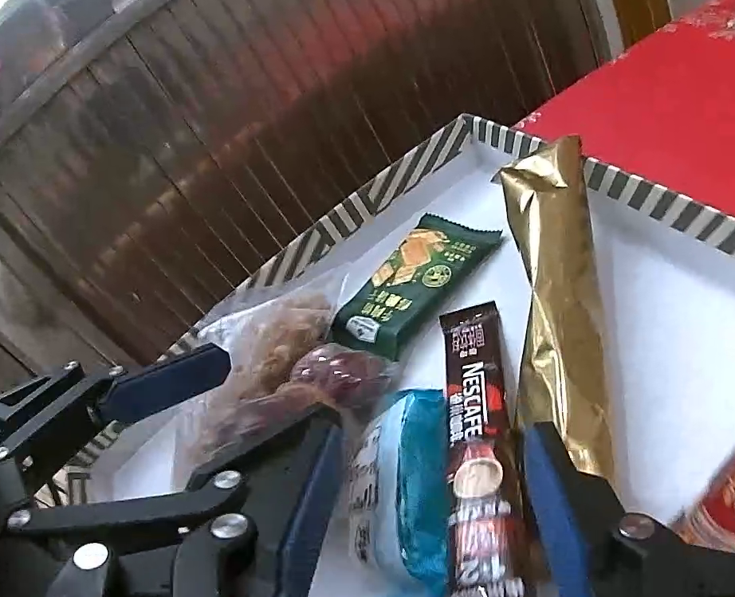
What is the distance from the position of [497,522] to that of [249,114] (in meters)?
0.420

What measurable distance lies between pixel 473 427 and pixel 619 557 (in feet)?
0.311

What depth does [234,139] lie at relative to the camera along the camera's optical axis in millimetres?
444

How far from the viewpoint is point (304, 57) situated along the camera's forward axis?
0.433m

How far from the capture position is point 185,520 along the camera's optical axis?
0.094 meters

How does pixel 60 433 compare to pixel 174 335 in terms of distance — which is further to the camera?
pixel 174 335

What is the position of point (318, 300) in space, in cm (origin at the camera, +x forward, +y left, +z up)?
(23.8, 2.4, -0.1)

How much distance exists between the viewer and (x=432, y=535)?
140 mm

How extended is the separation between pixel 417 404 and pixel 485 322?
0.049 metres

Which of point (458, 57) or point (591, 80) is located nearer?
point (591, 80)

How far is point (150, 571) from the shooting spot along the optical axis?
0.068m

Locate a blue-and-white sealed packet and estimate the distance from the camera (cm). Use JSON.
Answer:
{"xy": [405, 508], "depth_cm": 14.5}

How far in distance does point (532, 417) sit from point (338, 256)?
162 millimetres

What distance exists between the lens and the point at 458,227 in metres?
0.254

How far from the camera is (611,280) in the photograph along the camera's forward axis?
0.624 feet

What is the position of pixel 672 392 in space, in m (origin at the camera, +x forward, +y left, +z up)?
(0.147, -0.107, -0.034)

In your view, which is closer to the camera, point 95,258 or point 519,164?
point 519,164

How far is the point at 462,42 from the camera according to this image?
49.0 centimetres
